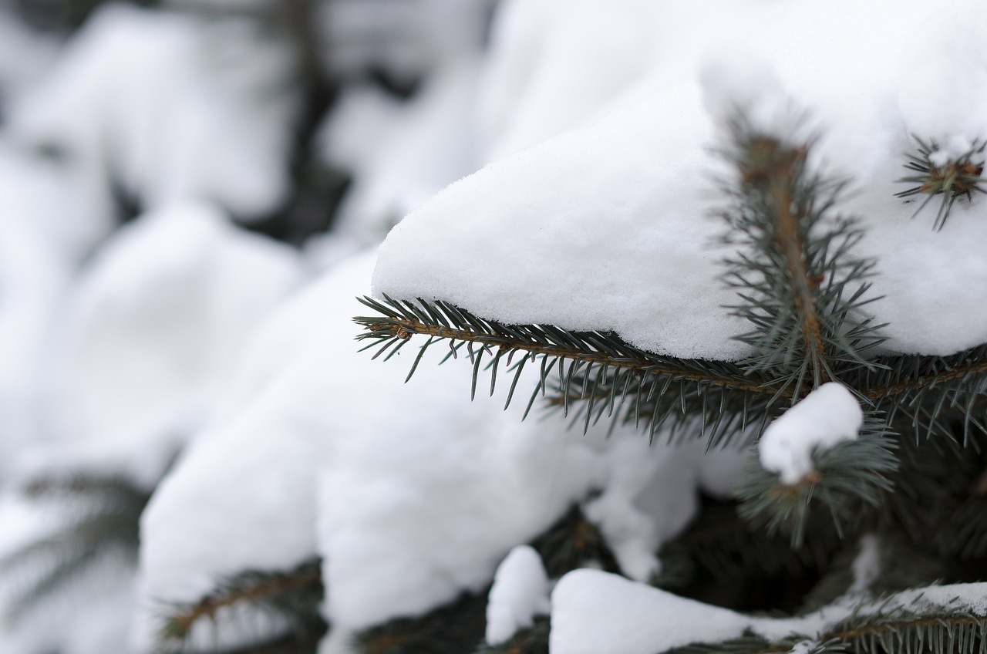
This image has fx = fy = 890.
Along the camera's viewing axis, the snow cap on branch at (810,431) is 24.3 cm out.
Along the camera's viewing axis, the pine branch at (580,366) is 31.2 cm out.
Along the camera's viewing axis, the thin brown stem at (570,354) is 30.5 cm out.
